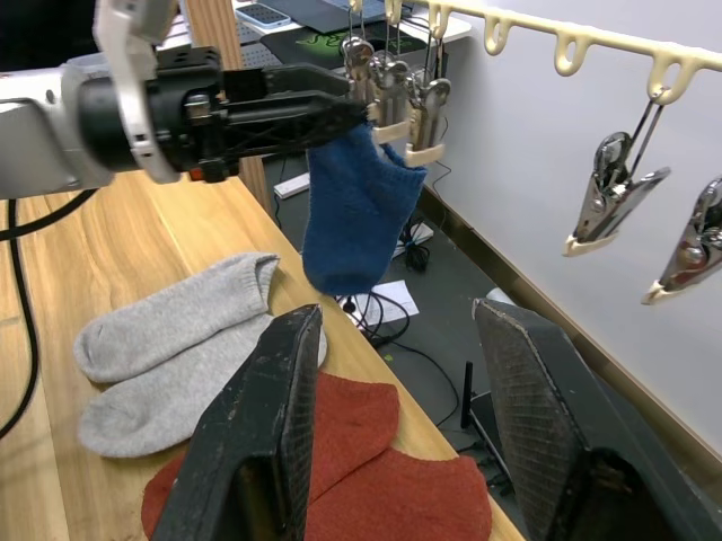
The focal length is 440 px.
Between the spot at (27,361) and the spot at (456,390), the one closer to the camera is the spot at (27,361).
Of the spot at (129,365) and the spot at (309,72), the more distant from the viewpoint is the spot at (129,365).
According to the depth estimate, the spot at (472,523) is 264 millimeters from the camera.
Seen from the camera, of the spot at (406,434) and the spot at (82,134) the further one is the spot at (406,434).
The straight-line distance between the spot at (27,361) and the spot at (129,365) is 91 millimeters.
